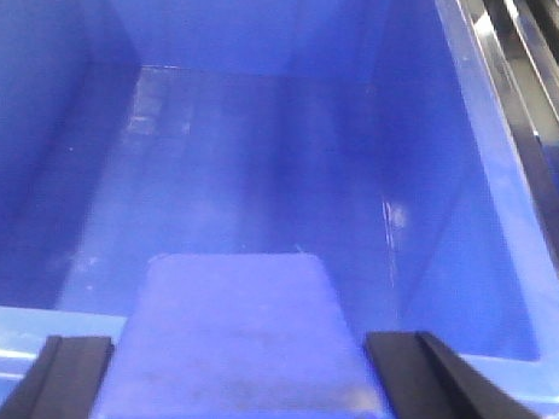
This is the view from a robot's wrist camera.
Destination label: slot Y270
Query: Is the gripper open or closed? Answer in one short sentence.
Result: The dark fingers are apart, so the gripper looks open.
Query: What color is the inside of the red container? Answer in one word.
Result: Blue
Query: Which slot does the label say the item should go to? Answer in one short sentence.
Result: It should go to slot Y270.
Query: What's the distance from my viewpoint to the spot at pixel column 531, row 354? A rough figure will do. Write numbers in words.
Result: Ten inches.
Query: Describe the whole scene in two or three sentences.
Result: The camera looks down into a rectangular container with smooth, shiny walls and nothing visible inside it. A blurry, smooth block-like shape with dark parts on either side is close to the camera at the bottom of the view. A strip of something metallic-looking runs along the right edge.
